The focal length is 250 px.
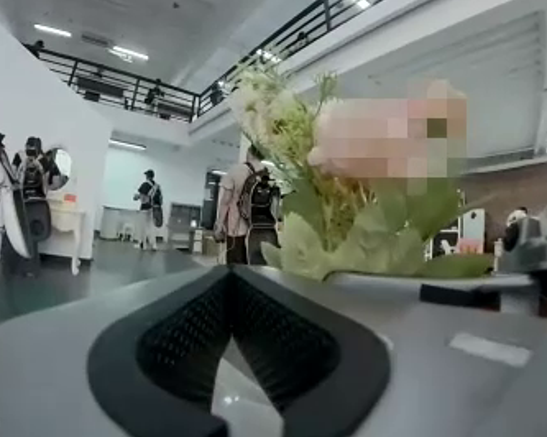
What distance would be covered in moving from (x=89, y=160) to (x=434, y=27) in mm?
4048

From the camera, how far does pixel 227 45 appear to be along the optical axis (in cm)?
533.0

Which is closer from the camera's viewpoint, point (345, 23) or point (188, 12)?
point (345, 23)

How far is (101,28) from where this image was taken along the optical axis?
4719 millimetres

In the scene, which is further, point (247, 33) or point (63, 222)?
point (247, 33)

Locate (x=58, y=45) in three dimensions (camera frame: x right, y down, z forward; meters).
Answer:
(-7.201, -5.424, 4.990)

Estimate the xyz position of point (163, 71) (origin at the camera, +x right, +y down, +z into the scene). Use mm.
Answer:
(-3873, -5112, 7133)

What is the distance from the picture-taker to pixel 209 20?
4787 mm

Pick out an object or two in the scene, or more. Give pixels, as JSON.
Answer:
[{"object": "flowers", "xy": [345, 201]}]

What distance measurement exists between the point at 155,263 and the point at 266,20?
18.872 ft

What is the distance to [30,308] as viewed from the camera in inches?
57.12

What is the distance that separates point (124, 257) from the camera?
3846 mm

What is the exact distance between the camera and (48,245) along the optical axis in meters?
2.354

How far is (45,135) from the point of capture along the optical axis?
88.33 inches

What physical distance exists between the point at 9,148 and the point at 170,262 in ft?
10.276

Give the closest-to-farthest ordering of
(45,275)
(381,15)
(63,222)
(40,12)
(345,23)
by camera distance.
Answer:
(381,15) < (345,23) < (45,275) < (63,222) < (40,12)

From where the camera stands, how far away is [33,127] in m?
2.112

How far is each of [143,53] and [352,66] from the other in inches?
296.13
